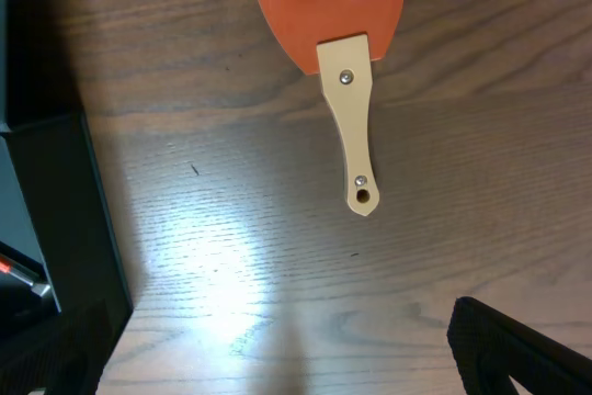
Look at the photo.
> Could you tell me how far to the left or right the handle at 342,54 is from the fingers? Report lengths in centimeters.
right by 4.1
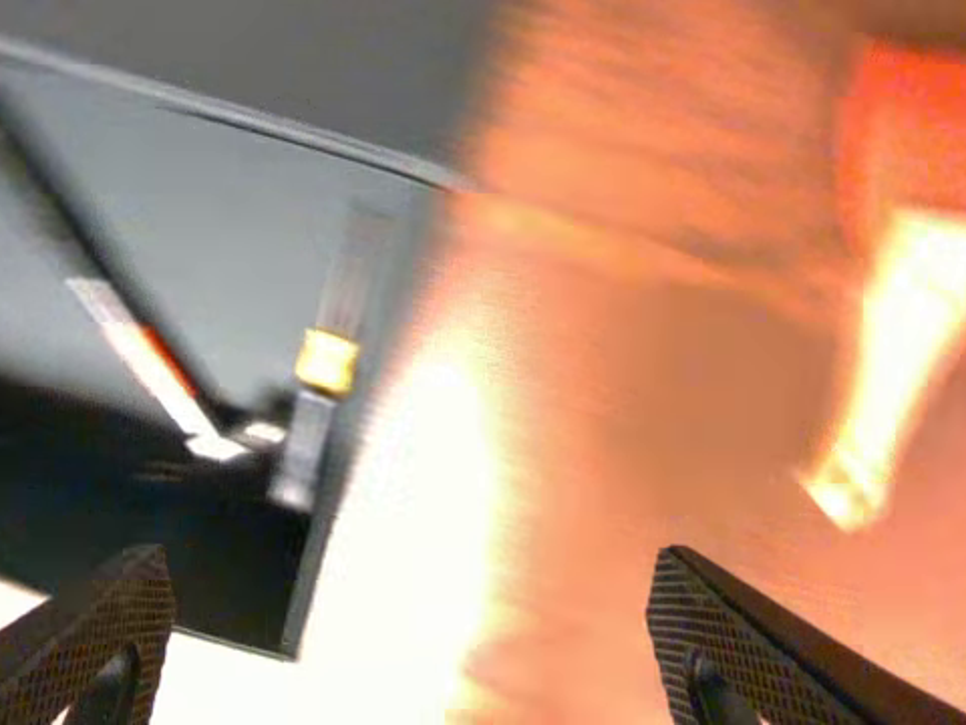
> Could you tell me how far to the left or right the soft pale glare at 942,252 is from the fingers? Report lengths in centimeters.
right by 20.3
